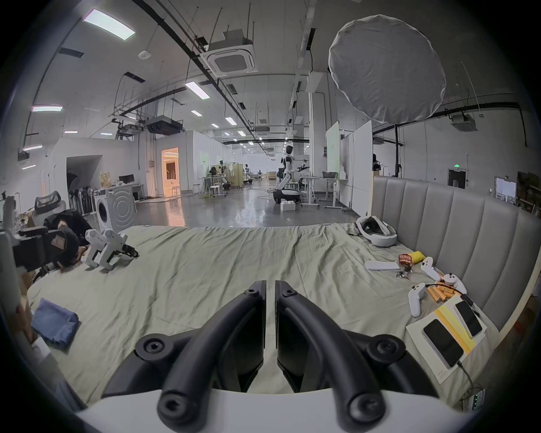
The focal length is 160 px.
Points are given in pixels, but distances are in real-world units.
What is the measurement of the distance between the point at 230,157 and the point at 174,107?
354.5 cm

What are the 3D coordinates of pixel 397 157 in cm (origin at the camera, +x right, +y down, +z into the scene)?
(112.2, -52.9, 106.2)

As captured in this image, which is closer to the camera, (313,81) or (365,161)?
(365,161)

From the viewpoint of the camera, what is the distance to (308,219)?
2.931 m

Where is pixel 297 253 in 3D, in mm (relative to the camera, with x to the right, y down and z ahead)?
(120, 161, 692)

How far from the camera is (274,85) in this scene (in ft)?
16.540

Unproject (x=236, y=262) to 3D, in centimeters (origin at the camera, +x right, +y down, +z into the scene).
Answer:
(-13.7, 18.3, 62.7)

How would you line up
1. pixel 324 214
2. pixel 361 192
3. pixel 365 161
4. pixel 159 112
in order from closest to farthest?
pixel 365 161, pixel 361 192, pixel 324 214, pixel 159 112

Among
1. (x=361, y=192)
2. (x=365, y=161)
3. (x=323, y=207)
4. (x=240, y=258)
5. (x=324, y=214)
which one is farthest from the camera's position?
(x=323, y=207)

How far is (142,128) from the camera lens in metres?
4.906

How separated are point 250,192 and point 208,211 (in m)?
2.706

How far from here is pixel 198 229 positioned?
1.001m

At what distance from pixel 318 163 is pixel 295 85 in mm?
3151

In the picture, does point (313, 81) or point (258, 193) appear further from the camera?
point (258, 193)

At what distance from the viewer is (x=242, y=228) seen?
1029 mm

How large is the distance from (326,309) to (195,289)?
0.402 m

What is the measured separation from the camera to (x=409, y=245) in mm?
610

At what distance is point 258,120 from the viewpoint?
692.8 centimetres

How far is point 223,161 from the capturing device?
270.50 inches

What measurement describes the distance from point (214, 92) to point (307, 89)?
134.29 inches

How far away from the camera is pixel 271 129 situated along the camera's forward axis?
691.3cm

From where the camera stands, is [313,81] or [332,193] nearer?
[313,81]

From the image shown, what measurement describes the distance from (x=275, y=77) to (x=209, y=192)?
515.7cm
